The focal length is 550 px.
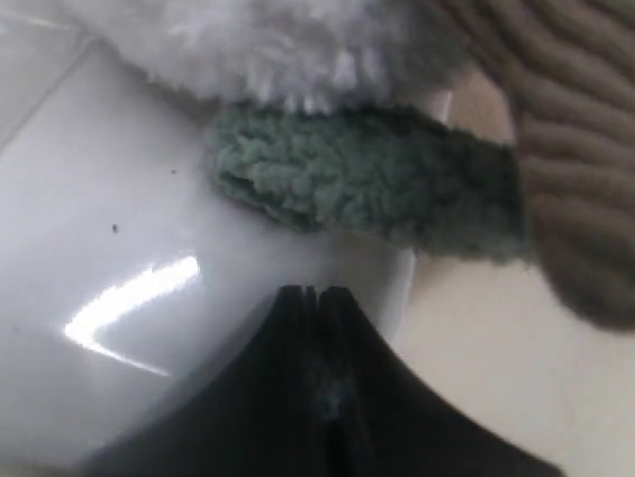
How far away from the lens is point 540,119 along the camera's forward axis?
76 millimetres

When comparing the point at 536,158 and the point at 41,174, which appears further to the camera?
the point at 41,174

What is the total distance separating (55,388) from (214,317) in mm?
32

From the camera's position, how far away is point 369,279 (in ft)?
0.440

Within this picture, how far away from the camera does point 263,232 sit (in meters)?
0.126

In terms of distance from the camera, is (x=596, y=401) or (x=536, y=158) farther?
(x=596, y=401)

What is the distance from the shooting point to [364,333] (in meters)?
0.096

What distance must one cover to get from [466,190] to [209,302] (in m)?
0.058

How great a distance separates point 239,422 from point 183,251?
2.29 inches

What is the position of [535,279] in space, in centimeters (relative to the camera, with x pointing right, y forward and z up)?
(6.2, 15.8, -1.1)

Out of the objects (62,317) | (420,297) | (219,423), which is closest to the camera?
(219,423)

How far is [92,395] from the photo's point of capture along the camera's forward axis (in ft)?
0.354

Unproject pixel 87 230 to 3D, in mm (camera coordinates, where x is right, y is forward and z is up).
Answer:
(-47, 113, 2)

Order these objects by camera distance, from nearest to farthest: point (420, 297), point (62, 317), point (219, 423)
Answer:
1. point (219, 423)
2. point (62, 317)
3. point (420, 297)

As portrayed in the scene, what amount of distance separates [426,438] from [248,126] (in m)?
0.071

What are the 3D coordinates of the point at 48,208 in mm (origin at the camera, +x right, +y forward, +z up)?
(-53, 111, 6)

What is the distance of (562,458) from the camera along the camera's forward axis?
0.489 feet

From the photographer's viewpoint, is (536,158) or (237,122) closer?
(536,158)

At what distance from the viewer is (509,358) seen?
15.0 cm

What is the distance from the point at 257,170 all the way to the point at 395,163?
27 mm

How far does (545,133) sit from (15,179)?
98 millimetres

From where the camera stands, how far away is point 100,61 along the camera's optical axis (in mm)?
121

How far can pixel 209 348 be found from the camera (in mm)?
118
